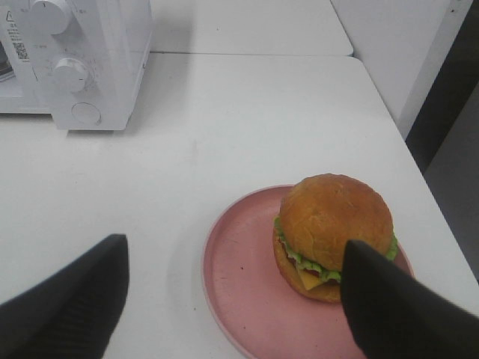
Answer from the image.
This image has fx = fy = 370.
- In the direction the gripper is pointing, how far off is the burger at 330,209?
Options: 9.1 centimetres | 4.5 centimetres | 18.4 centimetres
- 18.4 centimetres
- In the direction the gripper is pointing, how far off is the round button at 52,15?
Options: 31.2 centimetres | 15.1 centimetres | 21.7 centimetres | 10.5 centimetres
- 31.2 centimetres
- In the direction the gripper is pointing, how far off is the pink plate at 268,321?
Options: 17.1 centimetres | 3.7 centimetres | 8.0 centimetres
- 17.1 centimetres
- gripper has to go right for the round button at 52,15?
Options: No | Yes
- No
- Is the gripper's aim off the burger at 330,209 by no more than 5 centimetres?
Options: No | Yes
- No
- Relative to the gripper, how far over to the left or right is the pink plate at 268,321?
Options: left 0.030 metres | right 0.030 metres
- right 0.030 metres
